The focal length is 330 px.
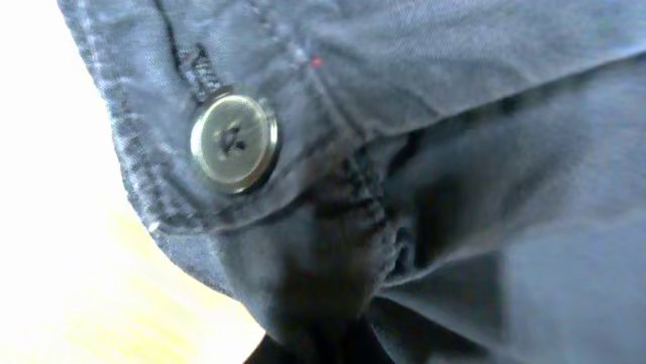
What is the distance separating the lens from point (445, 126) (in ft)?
0.34

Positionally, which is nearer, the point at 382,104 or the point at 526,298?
the point at 382,104

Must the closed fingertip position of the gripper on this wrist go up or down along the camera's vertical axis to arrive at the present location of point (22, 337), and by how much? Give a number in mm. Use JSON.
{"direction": "down", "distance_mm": 20}

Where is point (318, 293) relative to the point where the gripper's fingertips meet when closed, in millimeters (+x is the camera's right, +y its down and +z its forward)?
(0, -6, -13)

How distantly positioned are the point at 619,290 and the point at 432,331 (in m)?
0.07

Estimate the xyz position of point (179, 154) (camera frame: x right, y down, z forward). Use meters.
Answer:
(-0.040, -0.008, 0.091)

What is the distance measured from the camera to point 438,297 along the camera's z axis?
0.12 metres

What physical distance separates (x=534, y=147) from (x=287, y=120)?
0.262 feet

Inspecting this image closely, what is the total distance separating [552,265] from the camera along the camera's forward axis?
0.12 metres

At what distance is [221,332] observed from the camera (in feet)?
0.39

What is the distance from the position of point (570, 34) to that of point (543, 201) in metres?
0.05

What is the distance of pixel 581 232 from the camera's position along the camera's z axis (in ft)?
0.38

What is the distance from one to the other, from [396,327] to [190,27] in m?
0.12

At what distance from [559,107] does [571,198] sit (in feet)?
0.10

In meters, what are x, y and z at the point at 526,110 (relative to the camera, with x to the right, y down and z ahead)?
(0.065, -0.023, 0.104)

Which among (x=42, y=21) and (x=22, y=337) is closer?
(x=42, y=21)

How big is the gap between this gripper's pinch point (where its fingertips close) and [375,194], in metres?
0.04

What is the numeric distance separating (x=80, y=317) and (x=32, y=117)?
6.9 centimetres

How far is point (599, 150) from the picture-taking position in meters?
0.10

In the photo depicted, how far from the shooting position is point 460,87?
0.326 ft

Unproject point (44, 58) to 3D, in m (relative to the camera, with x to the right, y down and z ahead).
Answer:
(-0.075, -0.034, 0.087)

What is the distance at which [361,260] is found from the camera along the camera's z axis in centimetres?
9.4

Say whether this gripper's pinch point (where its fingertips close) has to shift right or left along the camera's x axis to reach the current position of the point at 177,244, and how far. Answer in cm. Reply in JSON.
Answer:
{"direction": "left", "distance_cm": 4.2}

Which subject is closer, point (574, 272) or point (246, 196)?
point (246, 196)

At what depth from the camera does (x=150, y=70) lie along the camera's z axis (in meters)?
0.09
